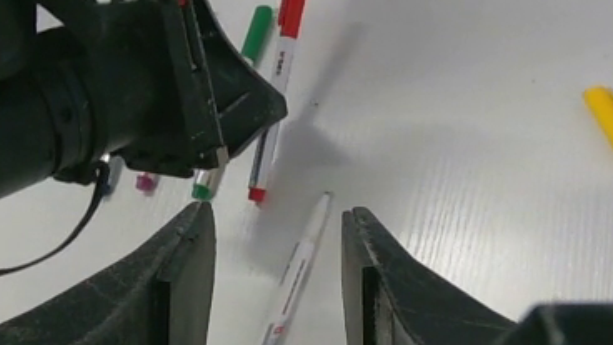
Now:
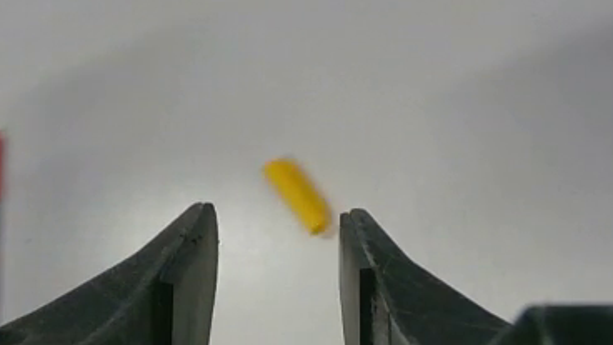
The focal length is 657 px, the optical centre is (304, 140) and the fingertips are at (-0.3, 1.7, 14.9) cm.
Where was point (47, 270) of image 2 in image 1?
[332, 141]
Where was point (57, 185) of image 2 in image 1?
[358, 47]
